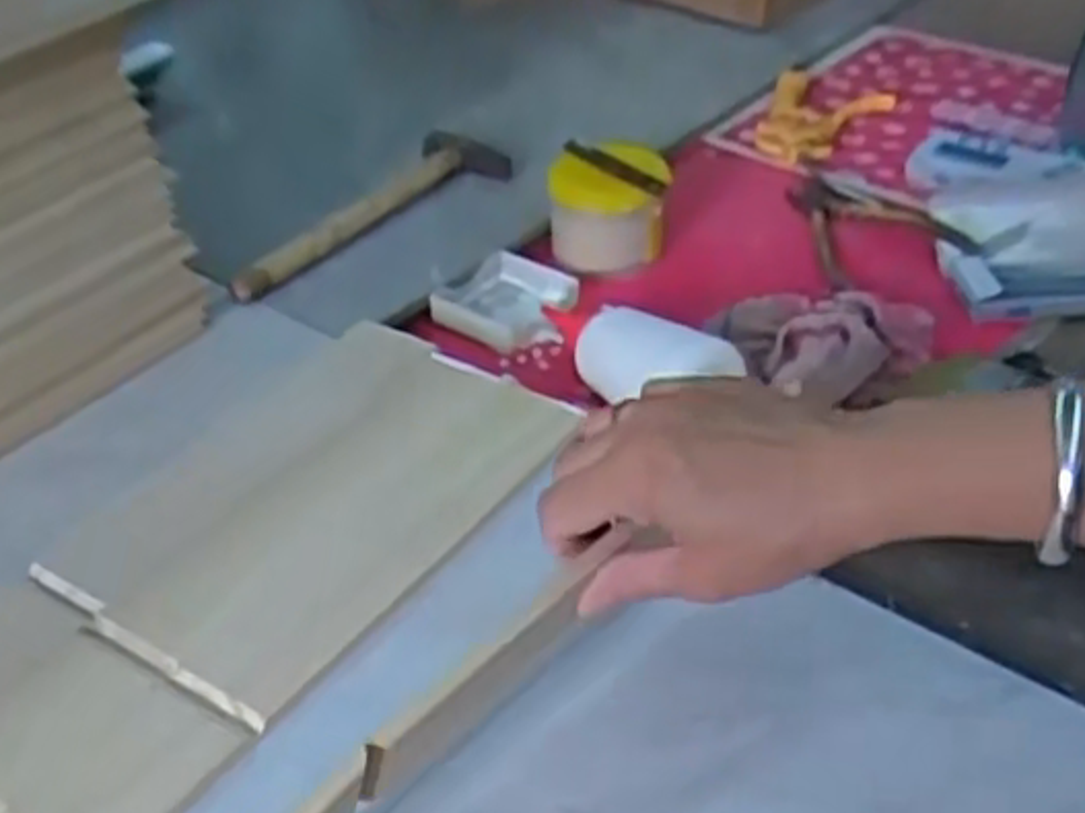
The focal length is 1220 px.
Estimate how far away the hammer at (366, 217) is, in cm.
85.5
